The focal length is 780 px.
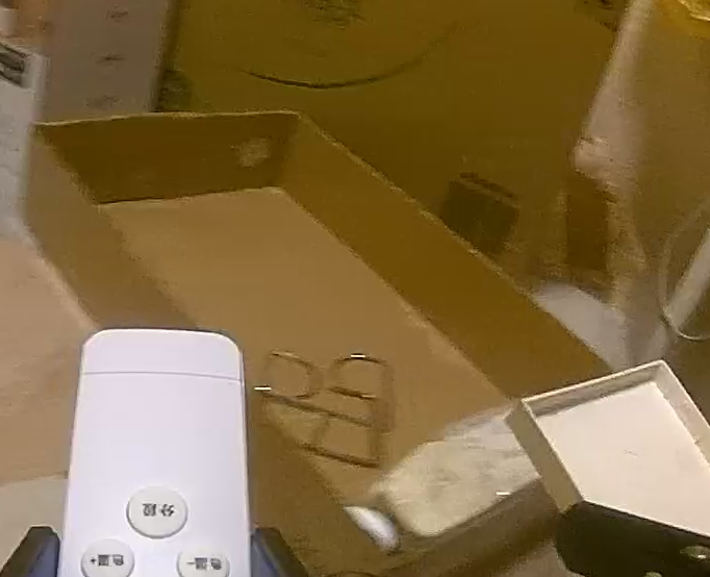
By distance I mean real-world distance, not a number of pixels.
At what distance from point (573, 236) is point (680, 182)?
0.42 metres

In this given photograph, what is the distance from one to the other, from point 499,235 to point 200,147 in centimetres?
22.3

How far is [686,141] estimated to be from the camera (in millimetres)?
1048

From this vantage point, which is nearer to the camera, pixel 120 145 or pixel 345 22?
pixel 120 145

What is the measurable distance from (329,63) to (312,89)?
0.95 inches

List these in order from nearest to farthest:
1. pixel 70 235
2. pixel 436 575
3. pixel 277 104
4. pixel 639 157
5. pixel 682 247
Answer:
pixel 436 575 < pixel 70 235 < pixel 277 104 < pixel 682 247 < pixel 639 157

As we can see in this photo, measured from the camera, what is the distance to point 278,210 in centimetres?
56.9

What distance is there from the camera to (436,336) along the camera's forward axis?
499 mm

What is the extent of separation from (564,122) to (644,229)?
660 mm

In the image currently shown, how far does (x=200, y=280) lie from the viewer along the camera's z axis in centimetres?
46.3

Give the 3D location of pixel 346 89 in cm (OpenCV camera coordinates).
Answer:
(-0.2, -14.4, 55.2)

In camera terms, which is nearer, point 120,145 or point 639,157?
point 120,145

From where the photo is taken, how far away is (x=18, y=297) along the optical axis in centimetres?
39.5

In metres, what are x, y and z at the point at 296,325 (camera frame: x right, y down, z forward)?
(-0.035, 0.022, 0.460)

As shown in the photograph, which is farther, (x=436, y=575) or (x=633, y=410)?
(x=436, y=575)

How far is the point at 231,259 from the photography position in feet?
1.63

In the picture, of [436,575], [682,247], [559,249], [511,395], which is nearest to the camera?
[436,575]

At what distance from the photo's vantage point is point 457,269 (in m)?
0.49

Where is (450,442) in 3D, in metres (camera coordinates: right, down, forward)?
(0.045, 0.069, 0.353)

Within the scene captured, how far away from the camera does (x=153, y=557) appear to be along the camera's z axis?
0.437 feet

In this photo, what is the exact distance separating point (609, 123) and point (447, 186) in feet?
2.15

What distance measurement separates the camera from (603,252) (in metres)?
0.73

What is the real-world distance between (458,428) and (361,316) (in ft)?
0.41
